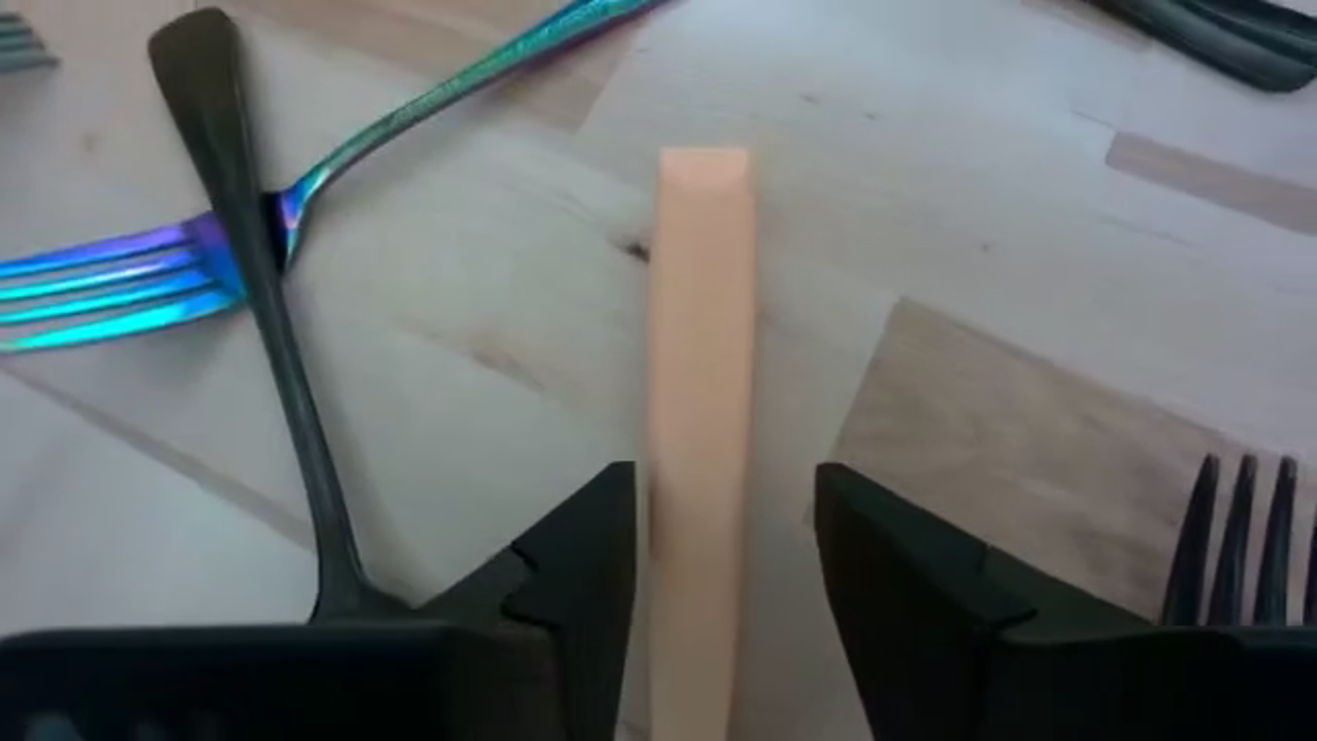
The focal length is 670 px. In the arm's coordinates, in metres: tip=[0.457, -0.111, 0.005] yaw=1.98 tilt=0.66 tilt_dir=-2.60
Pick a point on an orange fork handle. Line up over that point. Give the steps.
Orange fork handle: pixel (700, 353)
Where the gripper would land: (726, 496)
Error right in the picture ≈ -0.004 m
Error up in the picture ≈ 0.026 m
Picture right, in the arm's axes = (cos(yaw), sin(yaw)) = (cos(1.98), sin(1.98)) = (-0.398, 0.917)
Picture up, in the arm's axes = (-sin(yaw), cos(yaw)) = (-0.917, -0.398)
Move = error right × picture right + error up × picture up = -0.004 × (-0.398, 0.917) + 0.026 × (-0.917, -0.398) = (-0.022, -0.014) m
New position = tip + move = (0.457, -0.111) + (-0.022, -0.014) = (0.435, -0.125) m
Distance to move = √((-0.022)² + (-0.014)²) = 0.026 m
Lined up already (within 0.02 m)? 0.026 ≥ 0.02, so no
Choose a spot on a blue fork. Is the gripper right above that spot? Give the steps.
Blue fork: pixel (124, 278)
Where the gripper would land: (726, 496)
Error right in the picture ≈ -0.120 m
Error up in the picture ≈ 0.045 m
Picture right, in the arm's axes = (cos(yaw), sin(yaw)) = (cos(1.98), sin(1.98)) = (-0.398, 0.917)
Picture up, in the arm's axes = (-sin(yaw), cos(yaw)) = (-0.917, -0.398)
Move = error right × picture right + error up × picture up = -0.120 × (-0.398, 0.917) + 0.045 × (-0.917, -0.398) = (0.006, -0.128) m
New position = tip + move = (0.457, -0.111) + (0.006, -0.128) = (0.463, -0.239) m
Distance to move = √(0.006² + (-0.128)²) = 0.128 m
Lined up (within 0.02 m)? 0.128 ≥ 0.02, so no
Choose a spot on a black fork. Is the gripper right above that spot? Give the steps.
Black fork: pixel (270, 353)
Where the gripper would land: (726, 496)
Error right in the picture ≈ -0.087 m
Error up in the picture ≈ 0.028 m
Picture right, in the arm's axes = (cos(yaw), sin(yaw)) = (cos(1.98), sin(1.98)) = (-0.398, 0.917)
Picture up, in the arm's axes = (-sin(yaw), cos(yaw)) = (-0.917, -0.398)
Move = error right × picture right + error up × picture up = -0.087 × (-0.398, 0.917) + 0.028 × (-0.917, -0.398) = (0.009, -0.091) m
New position = tip + move = (0.457, -0.111) + (0.009, -0.091) = (0.466, -0.202) m
Distance to move = √(0.009² + (-0.091)²) = 0.091 m
Lined up (within 0.02 m)? 0.091 ≥ 0.02, so no
